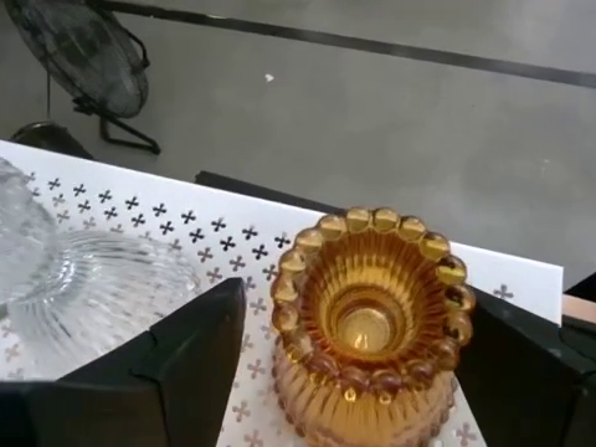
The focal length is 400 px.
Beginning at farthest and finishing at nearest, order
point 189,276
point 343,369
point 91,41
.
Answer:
point 91,41 > point 189,276 > point 343,369

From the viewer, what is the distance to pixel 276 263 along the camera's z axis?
17.9cm

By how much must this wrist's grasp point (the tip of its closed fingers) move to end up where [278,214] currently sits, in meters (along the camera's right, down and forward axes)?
(-0.023, -0.023, 0.081)

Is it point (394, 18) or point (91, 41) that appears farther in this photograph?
point (394, 18)

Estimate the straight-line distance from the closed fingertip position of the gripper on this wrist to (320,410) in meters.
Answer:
0.04

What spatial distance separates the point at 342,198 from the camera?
137.5 centimetres

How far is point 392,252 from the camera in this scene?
0.277 ft

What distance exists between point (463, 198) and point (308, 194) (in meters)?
0.52

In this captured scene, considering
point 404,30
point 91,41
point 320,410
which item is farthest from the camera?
point 404,30

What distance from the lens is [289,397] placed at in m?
0.14

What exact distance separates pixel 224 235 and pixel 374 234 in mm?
116

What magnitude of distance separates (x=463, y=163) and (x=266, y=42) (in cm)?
101.3

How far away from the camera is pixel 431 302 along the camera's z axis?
80mm

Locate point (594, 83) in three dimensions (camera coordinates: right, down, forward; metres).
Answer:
(1.114, -0.526, 1.469)

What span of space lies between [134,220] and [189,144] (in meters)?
1.44

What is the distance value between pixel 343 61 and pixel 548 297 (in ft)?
5.50

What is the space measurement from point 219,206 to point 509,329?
0.485 ft

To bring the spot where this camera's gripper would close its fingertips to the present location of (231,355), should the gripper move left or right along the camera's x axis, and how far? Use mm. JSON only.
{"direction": "left", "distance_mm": 29}

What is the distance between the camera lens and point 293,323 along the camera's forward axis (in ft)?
0.26

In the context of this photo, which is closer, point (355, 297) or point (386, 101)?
point (355, 297)

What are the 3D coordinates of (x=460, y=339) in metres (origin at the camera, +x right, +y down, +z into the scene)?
(0.030, 0.022, 0.074)

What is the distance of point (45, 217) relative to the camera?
0.11m

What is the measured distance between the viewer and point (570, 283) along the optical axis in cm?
113.9

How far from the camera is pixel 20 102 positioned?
1.72 m

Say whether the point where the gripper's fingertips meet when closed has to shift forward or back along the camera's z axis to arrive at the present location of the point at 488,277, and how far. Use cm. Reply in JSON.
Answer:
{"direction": "forward", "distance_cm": 5.5}

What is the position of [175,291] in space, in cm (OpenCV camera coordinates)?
(-4.9, 2.7, 16.3)
